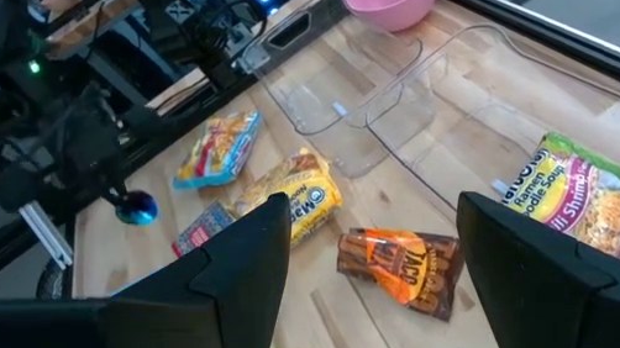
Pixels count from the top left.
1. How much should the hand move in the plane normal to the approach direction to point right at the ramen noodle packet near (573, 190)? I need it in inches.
Move the gripper 7.1 in right and 3.7 in down.
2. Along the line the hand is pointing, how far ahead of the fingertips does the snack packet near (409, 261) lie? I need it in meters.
Approximately 0.233 m.
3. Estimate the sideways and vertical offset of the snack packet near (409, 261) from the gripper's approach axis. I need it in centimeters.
Aligning the claw with the snack packet near (409, 261) in the gripper's own frame takes 5.2 cm right and 18.5 cm down.
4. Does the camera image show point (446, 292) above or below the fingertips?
Point (446, 292) appears below the fingertips in the camera image.
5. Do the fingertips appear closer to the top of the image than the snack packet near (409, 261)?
Yes.
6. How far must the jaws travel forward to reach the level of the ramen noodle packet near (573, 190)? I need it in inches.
That'd be 8.0 in.
